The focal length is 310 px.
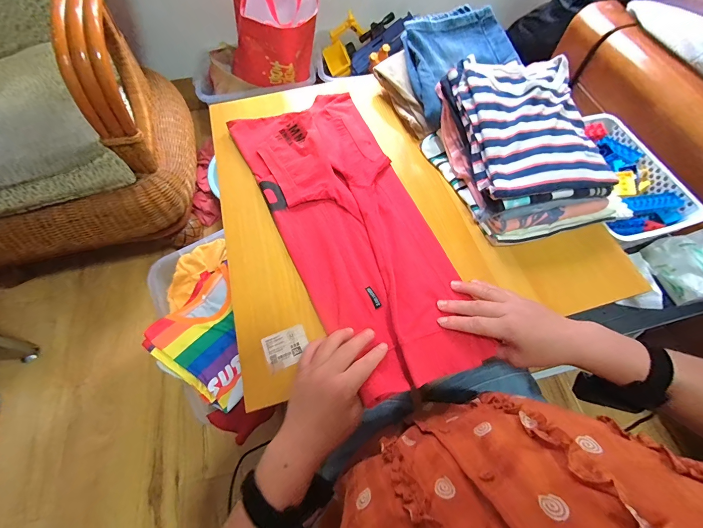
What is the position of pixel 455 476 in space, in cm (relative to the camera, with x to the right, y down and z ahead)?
(8.3, 16.8, 24.4)

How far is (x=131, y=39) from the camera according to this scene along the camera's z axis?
1.132 m

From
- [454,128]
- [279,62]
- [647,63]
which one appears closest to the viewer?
[454,128]

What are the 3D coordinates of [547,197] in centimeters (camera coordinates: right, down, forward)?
(29.0, -9.8, 45.4)

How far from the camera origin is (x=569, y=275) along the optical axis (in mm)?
476

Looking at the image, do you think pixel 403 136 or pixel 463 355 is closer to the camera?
pixel 463 355

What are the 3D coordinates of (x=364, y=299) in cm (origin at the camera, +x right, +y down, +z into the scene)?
(1.8, 5.1, 43.8)

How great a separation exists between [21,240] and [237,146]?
0.662 metres

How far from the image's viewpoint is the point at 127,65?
0.757m

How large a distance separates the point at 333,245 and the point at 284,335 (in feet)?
0.504

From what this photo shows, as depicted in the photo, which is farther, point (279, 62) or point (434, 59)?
point (279, 62)

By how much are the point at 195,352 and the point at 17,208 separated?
543 mm

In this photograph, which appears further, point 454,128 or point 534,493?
point 454,128

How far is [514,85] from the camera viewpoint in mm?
502

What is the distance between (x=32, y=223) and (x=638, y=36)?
1534 millimetres

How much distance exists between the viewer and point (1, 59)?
2.732ft

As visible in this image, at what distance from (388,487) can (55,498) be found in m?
0.960

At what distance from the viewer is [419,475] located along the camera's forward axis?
256mm

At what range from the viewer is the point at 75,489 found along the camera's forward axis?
0.747 m

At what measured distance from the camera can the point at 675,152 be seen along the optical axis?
0.689 m

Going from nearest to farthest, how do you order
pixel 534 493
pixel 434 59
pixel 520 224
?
pixel 534 493, pixel 520 224, pixel 434 59

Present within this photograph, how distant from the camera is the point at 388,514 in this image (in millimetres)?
236

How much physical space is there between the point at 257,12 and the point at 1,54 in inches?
27.82
